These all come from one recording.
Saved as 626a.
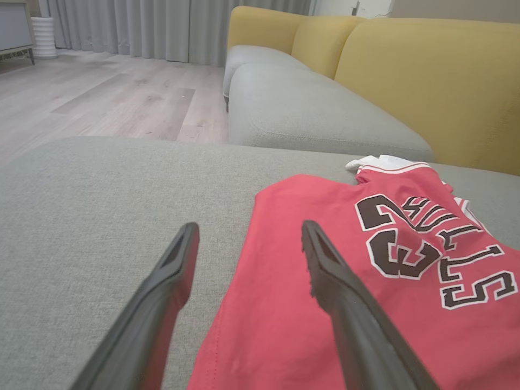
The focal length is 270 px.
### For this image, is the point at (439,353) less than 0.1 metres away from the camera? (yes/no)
No

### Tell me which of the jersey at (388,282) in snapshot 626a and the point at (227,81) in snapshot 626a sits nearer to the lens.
jersey at (388,282) in snapshot 626a

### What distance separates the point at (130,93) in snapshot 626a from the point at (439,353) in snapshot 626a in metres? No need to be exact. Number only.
2.3

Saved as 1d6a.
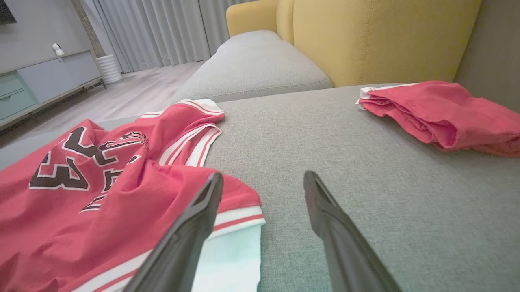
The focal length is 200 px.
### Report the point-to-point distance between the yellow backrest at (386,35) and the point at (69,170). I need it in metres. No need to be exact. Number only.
0.7

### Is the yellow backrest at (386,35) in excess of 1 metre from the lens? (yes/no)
No

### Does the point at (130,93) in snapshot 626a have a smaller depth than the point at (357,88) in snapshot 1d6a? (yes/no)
No

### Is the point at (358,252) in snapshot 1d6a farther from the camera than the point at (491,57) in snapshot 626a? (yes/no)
No

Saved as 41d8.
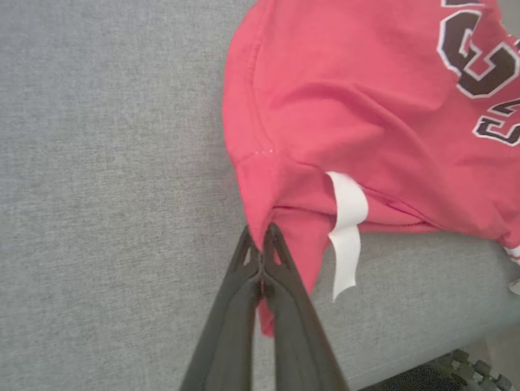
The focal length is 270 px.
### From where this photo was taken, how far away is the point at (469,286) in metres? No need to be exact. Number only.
0.2

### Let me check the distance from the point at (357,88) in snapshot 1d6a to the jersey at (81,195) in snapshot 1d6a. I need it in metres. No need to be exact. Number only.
0.5

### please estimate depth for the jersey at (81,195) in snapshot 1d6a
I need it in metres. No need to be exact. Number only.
0.2

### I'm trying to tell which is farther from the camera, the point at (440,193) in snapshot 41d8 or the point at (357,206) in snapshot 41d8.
point at (440,193) in snapshot 41d8

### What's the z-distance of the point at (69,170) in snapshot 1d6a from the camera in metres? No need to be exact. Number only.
0.2

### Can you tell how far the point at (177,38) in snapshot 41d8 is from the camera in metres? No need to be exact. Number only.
0.2

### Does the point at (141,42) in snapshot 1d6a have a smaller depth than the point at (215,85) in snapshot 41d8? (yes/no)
No

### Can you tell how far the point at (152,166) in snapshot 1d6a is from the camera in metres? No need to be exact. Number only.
0.2

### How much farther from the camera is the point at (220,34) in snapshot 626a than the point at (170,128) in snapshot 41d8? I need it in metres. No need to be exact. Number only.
3.3

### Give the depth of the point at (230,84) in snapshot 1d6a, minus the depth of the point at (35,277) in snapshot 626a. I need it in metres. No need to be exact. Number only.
0.5

